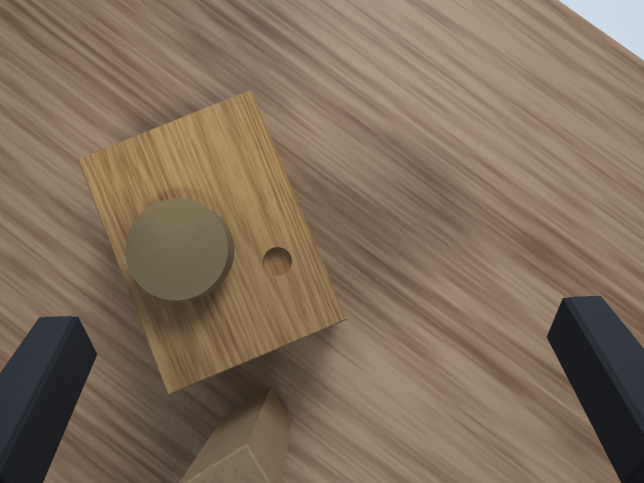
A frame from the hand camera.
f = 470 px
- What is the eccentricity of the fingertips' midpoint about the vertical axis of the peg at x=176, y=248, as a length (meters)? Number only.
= 0.058
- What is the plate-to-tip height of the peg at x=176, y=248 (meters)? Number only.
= 0.014
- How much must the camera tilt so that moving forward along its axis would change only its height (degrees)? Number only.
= 4
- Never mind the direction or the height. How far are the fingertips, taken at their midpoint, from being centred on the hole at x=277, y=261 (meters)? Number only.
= 0.025
